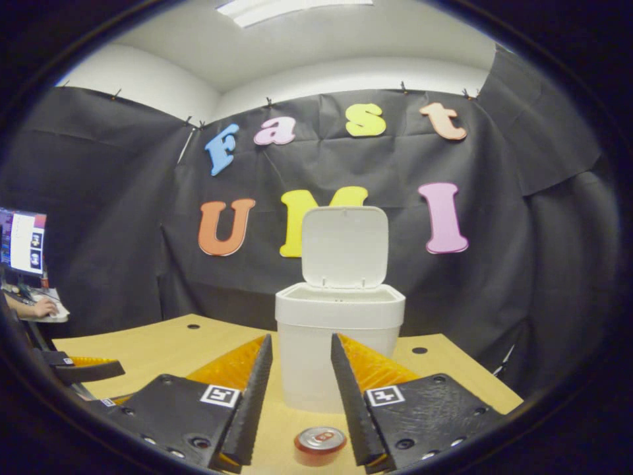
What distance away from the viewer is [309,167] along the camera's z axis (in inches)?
34.61

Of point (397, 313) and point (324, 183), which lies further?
point (324, 183)

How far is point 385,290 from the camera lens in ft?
1.307

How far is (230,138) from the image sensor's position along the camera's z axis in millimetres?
1004

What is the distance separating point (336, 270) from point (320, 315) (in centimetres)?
19.5

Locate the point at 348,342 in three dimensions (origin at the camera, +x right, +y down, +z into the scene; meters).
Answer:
(0.024, 0.084, 0.131)

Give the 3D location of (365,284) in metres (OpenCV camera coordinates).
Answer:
(0.108, 0.114, 0.442)

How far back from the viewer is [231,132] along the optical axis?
3.321 feet

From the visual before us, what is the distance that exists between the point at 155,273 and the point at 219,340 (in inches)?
23.70

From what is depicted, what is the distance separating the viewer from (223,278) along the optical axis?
2.806 ft

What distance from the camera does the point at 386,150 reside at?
0.808m

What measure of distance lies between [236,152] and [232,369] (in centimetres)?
115.4

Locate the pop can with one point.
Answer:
(320, 445)

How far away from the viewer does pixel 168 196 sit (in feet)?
3.209

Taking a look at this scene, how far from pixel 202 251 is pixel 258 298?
38.7 cm

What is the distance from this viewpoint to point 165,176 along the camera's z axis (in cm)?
94.2

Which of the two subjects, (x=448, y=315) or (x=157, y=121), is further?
(x=157, y=121)

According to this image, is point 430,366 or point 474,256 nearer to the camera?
point 430,366
